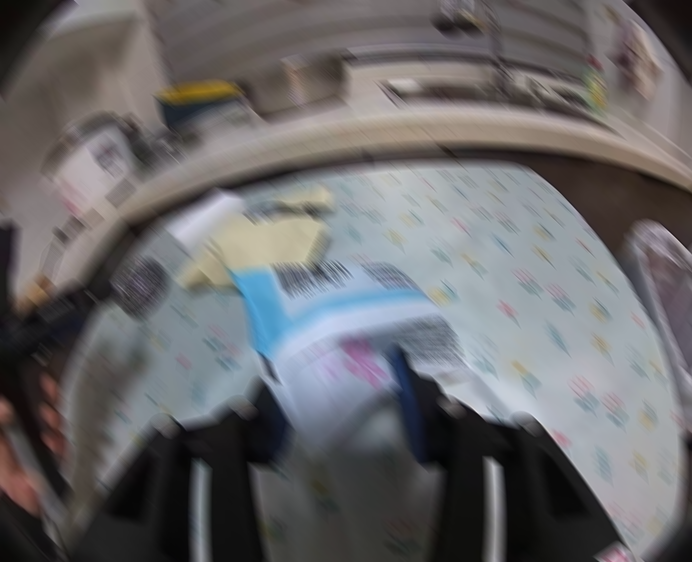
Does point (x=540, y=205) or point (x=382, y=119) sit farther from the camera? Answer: Of the two, point (x=540, y=205) and point (x=382, y=119), the farther is point (x=382, y=119).
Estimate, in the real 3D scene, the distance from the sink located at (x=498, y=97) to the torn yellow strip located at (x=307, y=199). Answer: As the crow flies, the sink located at (x=498, y=97) to the torn yellow strip located at (x=307, y=199) is 76.2 centimetres.
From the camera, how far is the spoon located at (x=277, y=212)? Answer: Along the camera's viewing axis, the spoon located at (x=277, y=212) is 24.5 centimetres out.
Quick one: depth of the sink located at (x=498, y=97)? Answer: In this image, the depth of the sink located at (x=498, y=97) is roughly 56.2 centimetres.
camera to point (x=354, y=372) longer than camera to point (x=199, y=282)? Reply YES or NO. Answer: NO
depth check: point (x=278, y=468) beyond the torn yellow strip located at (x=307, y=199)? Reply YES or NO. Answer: NO
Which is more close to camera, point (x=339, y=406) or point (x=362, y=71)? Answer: Of point (x=339, y=406) and point (x=362, y=71), nearest the camera position is point (x=339, y=406).
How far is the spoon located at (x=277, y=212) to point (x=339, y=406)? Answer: Going straight from the spoon located at (x=277, y=212) to point (x=339, y=406) covers 20.4 centimetres.
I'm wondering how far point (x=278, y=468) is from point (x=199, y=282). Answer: In the real scene, point (x=199, y=282) and point (x=278, y=468) are separated by 18.7 centimetres, point to point.
